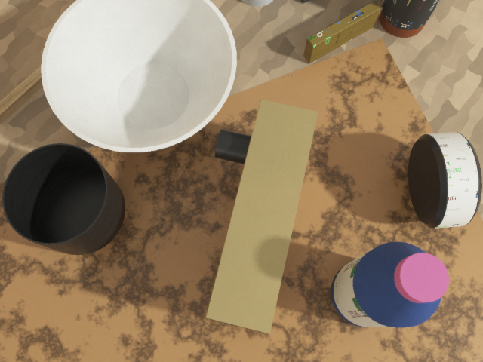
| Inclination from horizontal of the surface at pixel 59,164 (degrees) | 89 |
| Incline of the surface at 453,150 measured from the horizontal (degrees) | 21 |
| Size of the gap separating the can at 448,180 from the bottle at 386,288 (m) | 0.048 |
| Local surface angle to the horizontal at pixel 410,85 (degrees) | 3 |
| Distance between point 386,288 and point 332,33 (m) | 0.279 |
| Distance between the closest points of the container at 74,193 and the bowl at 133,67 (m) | 0.007 |
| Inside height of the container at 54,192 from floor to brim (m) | 0.066 |
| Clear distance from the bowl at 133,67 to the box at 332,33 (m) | 0.087 |
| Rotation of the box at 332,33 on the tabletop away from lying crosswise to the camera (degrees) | 32 |
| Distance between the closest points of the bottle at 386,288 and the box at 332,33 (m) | 0.211 |
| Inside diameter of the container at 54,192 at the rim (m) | 0.085 |
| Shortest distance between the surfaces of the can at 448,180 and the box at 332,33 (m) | 0.133 |
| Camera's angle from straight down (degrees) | 16 |
